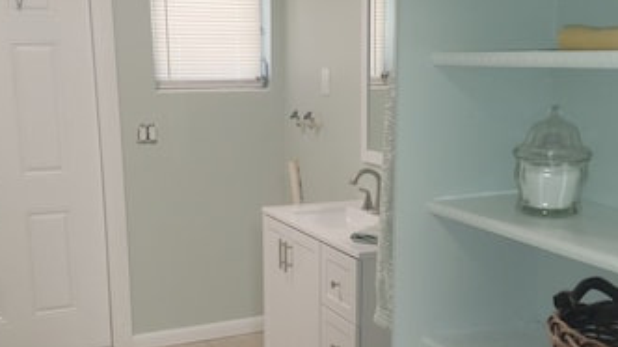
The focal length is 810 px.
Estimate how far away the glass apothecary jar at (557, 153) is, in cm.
162.5
